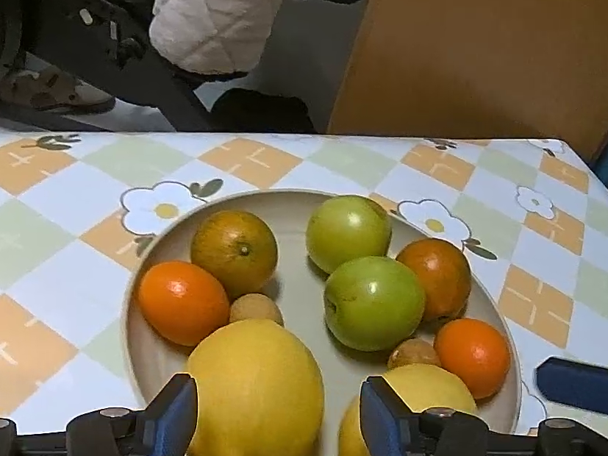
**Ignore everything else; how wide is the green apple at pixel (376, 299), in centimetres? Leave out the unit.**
4.7

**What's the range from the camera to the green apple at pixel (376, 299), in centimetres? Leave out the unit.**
24.6

